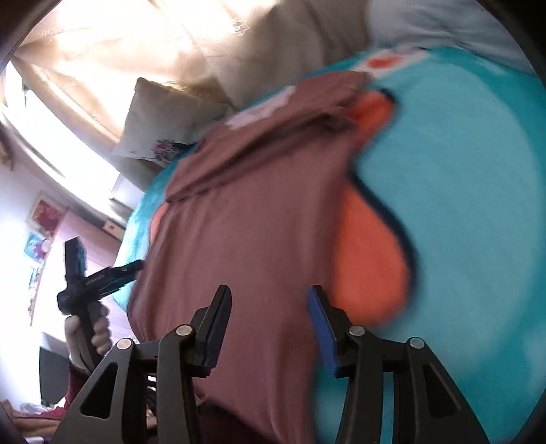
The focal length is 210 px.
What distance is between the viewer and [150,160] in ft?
1.983

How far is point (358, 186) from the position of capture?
0.143 m

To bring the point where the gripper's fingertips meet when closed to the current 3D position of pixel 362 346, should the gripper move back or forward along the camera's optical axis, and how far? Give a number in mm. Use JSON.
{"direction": "back", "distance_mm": 66}

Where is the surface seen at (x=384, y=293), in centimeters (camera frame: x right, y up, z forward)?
(6.2, -3.5, 10.0)

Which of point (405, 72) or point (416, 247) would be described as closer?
point (416, 247)

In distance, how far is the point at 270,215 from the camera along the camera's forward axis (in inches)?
7.34

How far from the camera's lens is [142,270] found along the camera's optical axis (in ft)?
1.064

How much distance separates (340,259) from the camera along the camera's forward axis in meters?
0.129

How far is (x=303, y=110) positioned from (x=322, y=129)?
33 millimetres

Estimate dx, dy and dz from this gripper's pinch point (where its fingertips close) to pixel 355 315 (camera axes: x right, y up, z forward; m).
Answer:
(0.046, -0.011, -0.025)

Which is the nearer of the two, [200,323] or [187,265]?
[200,323]

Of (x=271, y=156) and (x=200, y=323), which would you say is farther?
(x=271, y=156)

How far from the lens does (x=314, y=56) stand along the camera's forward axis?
13.49 inches

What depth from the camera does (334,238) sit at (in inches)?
5.41

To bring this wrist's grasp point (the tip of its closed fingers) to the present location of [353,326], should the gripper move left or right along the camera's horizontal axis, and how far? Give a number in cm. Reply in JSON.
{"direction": "right", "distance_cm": 3.2}

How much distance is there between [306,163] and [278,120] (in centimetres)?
7.5

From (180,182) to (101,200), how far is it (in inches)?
48.34

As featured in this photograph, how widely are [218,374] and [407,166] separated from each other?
210 mm

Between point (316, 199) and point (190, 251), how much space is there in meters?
0.169

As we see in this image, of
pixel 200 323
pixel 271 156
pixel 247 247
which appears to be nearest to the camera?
pixel 200 323

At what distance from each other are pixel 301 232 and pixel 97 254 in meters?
1.788

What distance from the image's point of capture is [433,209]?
0.098 metres

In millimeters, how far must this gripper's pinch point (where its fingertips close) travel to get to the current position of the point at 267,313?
23

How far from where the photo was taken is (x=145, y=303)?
0.818 feet

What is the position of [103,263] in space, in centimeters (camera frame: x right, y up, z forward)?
(-133.5, -26.2, 128.1)

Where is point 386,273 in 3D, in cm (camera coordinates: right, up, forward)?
(6.6, -2.4, 10.5)

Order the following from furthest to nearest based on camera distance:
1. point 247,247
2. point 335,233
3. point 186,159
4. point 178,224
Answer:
point 186,159 > point 178,224 > point 247,247 > point 335,233
